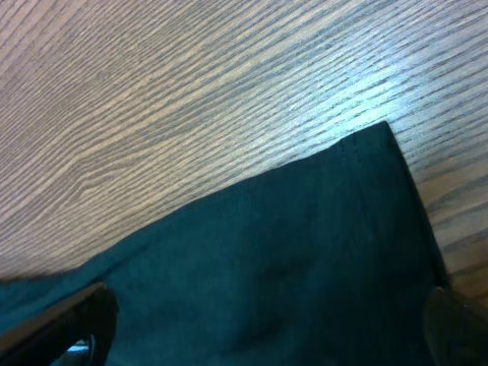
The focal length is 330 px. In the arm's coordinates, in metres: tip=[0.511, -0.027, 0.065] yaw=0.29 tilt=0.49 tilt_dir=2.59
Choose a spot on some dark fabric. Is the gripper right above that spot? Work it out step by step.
Dark fabric: pixel (283, 275)
Going straight down, the gripper lands at: (318, 244)
Offset right in the picture ≈ -0.019 m
Offset up in the picture ≈ -0.018 m
Picture right, in the arm's axes = (cos(yaw), sin(yaw)) = (cos(0.29), sin(0.29)) = (0.958, 0.286)
Picture up, in the arm's axes = (-sin(yaw), cos(yaw)) = (-0.286, 0.958)
Move = offset right × picture right + offset up × picture up = -0.019 × (0.958, 0.286) + (-0.018) × (-0.286, 0.958) = (-0.013, -0.023) m
Goal = tip + move = (0.511, -0.027) + (-0.013, -0.023) = (0.498, -0.050) m
Distance to move = √((-0.013)² + (-0.023)²) = 0.026 m
Lined up (within 0.02 m)? 0.026 ≥ 0.02, so no
